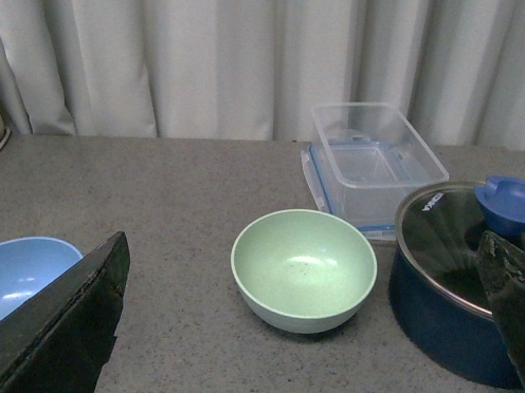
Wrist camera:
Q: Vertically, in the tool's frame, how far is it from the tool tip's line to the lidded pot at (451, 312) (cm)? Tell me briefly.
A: I'd say 20.0 centimetres down.
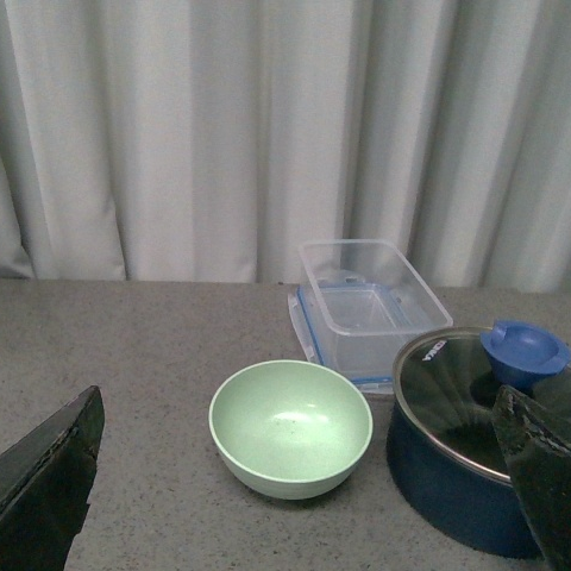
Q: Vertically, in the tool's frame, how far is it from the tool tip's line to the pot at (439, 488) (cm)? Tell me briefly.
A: I'd say 22.6 centimetres down.
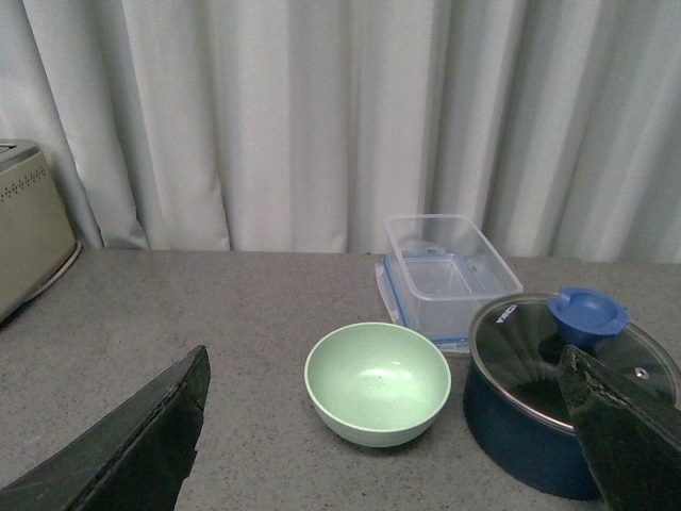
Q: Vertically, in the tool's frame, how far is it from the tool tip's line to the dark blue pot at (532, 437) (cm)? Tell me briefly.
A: I'd say 21.0 centimetres down.
